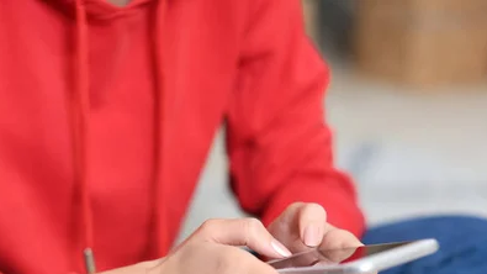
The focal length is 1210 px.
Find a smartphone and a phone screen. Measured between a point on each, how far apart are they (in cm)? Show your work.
Smartphone: pixel (353, 259), depth ≈ 81.3 cm
Phone screen: pixel (333, 256), depth ≈ 85.3 cm
Offset in the image plane ≈ 0.9 cm
Depth offset = 85.3 − 81.3 = 4.0 cm
Total distance = √(offset in the image plane² + depth offset²) = √(0.9² + 4.0²) = 4.1 cm
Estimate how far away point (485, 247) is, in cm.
105.4
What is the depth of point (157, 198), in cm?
103.7
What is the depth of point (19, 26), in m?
0.94
